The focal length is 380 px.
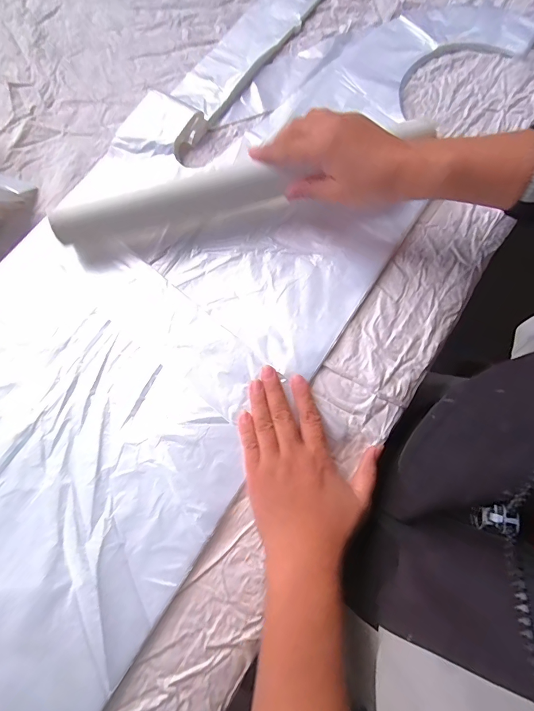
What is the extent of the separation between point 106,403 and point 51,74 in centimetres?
40.4

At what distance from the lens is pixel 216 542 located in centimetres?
30.1

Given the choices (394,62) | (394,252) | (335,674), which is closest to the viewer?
(335,674)

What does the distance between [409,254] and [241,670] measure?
0.383 meters

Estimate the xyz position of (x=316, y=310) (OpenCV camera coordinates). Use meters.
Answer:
(0.046, -0.042, 0.353)

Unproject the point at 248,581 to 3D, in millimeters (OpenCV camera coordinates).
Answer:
(-14, 174, 293)

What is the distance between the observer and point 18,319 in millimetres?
349

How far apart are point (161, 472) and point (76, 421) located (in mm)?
87

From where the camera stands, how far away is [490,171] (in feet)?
0.940

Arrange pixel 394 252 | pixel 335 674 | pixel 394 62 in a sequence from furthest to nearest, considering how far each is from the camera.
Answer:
pixel 394 62
pixel 394 252
pixel 335 674

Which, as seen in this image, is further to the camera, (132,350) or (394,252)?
(394,252)

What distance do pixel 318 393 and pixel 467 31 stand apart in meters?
0.474

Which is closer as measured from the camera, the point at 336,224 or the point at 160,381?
the point at 160,381

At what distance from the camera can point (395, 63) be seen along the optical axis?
436 mm

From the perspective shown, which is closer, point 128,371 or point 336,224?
point 128,371

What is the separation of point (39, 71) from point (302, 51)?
0.310m

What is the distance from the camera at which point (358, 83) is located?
425 mm

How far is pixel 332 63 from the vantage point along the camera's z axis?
433 mm

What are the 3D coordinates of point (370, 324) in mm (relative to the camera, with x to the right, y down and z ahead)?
(96, -29, 353)

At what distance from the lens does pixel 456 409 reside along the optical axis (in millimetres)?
165

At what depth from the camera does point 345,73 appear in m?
0.430

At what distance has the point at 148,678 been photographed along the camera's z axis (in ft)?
0.900

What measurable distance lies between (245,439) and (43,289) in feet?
0.782
